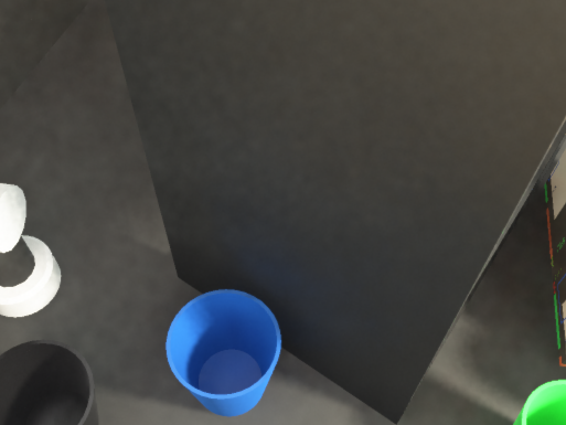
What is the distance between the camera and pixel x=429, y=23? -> around 24.3 centimeters
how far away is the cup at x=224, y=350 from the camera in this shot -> around 60.6 centimeters
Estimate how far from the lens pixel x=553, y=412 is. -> around 53.2 centimeters
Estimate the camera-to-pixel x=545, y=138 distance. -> around 25.0 centimeters
